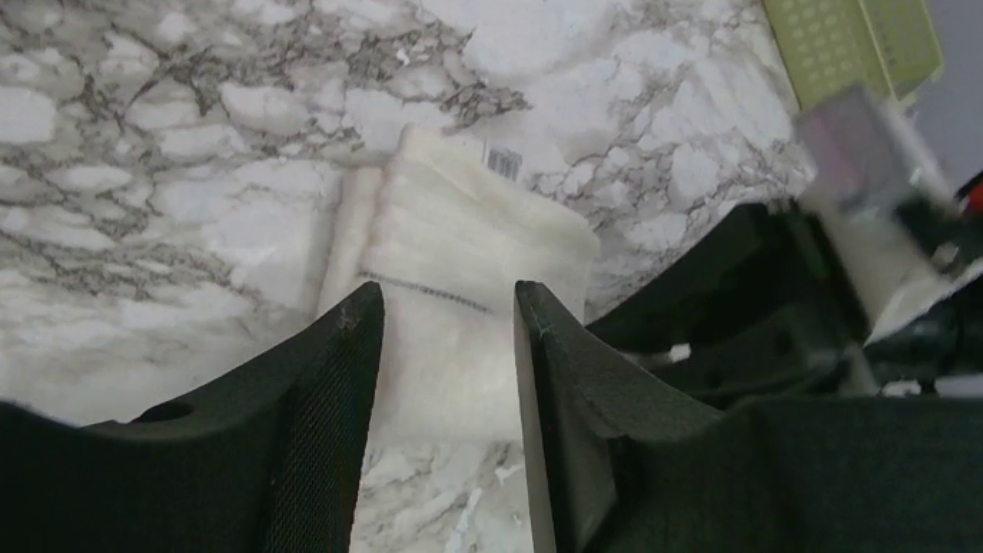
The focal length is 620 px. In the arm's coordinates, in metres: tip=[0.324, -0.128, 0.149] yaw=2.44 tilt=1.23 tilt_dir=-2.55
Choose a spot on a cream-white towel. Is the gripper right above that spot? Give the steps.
Cream-white towel: pixel (461, 237)
Going straight down, the gripper lands at: (250, 331)
Error right in the image: about 0.091 m
Error up in the image: about 0.048 m
Image right, in the arm's axes = (cos(yaw), sin(yaw)) = (cos(2.44), sin(2.44)) = (-0.764, 0.645)
Image up, in the arm's axes = (-sin(yaw), cos(yaw)) = (-0.645, -0.764)
Move = error right * image right + error up * image up = 0.091 * (-0.764, 0.645) + 0.048 * (-0.645, -0.764) = (-0.100, 0.022) m
New position = tip + move = (0.324, -0.128) + (-0.100, 0.022) = (0.224, -0.106) m
Distance to move = sqrt((-0.100)^2 + 0.022^2) = 0.102 m
Lined up (within 0.02 m)? 0.102 >= 0.02, so no
